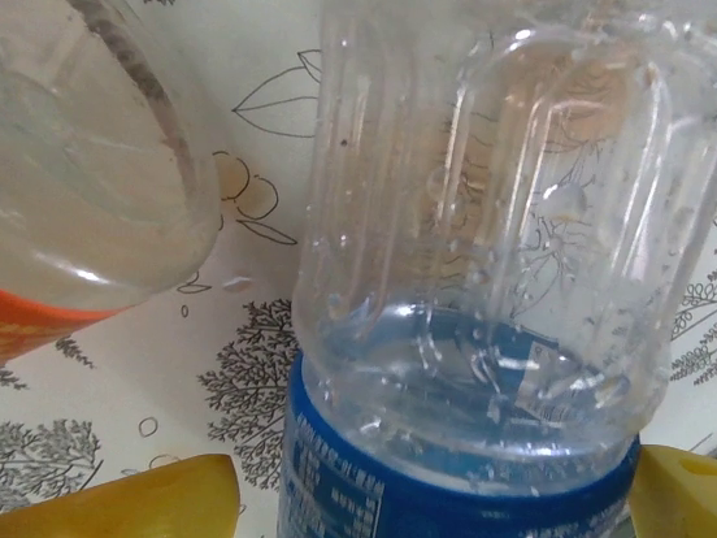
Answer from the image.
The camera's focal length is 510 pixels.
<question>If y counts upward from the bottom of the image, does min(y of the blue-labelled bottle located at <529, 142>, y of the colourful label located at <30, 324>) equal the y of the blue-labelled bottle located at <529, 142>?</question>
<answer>No</answer>
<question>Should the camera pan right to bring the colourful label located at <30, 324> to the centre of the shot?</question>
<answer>No</answer>
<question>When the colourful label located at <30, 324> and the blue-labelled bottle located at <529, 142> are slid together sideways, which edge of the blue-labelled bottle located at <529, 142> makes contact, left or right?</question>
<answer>Left</answer>
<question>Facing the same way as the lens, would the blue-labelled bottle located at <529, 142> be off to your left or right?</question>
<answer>Right</answer>
